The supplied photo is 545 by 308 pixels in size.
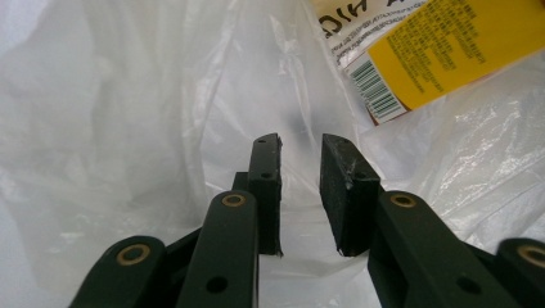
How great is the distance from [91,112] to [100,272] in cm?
7.9

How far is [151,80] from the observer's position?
0.395ft

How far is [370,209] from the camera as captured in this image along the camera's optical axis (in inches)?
2.98

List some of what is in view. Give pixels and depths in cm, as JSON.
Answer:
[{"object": "yellow packet", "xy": [424, 51], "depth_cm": 12.7}]

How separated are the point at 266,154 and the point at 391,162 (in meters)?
0.104

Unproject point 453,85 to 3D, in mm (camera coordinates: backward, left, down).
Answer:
(-126, -82, -31)

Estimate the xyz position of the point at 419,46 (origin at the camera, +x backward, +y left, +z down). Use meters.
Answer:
(-0.127, -0.067, -0.049)

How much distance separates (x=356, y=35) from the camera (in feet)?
0.591

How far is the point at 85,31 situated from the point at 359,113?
142 millimetres

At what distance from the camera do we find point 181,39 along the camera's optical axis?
0.396 feet

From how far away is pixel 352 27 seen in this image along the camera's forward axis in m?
0.180

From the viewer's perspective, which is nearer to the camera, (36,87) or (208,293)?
(208,293)

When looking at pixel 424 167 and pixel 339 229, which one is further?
pixel 424 167

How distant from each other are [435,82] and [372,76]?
0.105ft

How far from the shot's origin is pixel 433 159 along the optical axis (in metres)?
0.163

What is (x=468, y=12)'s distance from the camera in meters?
0.108

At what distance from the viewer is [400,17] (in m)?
0.203

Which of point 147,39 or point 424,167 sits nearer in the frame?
point 147,39
